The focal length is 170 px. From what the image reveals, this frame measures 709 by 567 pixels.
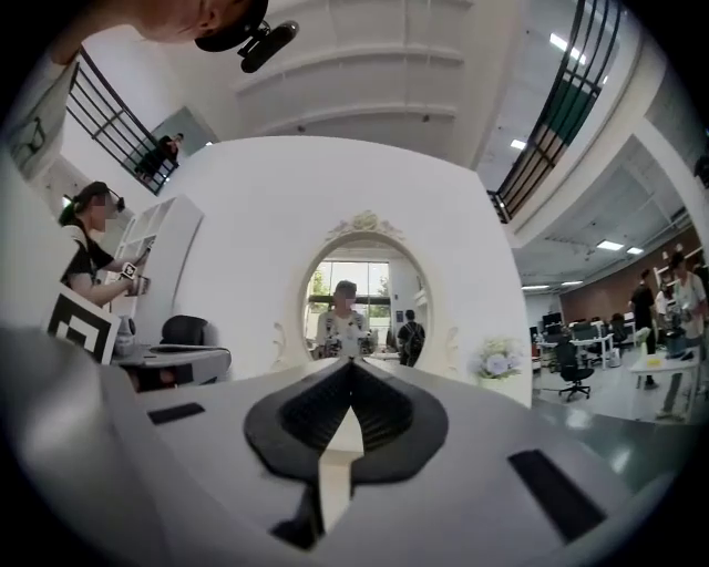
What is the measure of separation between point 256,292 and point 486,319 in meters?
0.937

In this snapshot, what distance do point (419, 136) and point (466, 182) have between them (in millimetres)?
4007

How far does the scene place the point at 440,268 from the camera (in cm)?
59.8

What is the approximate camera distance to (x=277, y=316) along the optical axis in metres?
0.638

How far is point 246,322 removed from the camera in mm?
647

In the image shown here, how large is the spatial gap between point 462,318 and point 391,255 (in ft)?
1.171

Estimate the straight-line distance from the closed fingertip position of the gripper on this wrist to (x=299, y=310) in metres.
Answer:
0.484

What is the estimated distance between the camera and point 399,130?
3.142 metres

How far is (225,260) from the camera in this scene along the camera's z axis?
0.778m

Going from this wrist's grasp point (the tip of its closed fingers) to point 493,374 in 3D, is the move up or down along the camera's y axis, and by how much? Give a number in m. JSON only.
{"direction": "down", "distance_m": 0.229}

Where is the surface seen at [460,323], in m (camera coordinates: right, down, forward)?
(0.352, 0.154, 0.495)

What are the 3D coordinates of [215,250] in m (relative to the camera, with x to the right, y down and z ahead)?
(-0.825, -0.161, 0.817)

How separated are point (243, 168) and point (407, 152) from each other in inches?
49.78

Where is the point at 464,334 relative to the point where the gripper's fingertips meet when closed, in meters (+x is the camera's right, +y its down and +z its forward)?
(0.384, 0.143, 0.391)

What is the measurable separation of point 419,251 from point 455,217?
0.305 metres

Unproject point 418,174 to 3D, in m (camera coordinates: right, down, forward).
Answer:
(0.344, -0.564, 0.794)

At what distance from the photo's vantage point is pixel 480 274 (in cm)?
56.4

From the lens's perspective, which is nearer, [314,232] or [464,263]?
[464,263]

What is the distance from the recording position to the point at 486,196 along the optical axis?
27.66 inches

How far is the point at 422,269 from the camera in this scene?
554 millimetres

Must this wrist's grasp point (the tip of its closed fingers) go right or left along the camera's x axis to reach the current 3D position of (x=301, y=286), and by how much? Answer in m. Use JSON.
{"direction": "left", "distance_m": 0.180}

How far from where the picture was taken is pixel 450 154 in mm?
3561

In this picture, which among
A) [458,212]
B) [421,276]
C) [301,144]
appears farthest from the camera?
[301,144]

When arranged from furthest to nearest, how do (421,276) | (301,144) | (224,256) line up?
(301,144), (224,256), (421,276)

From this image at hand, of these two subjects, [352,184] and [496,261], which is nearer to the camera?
[496,261]

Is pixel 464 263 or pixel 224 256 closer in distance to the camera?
pixel 464 263

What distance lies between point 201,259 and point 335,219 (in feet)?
2.874
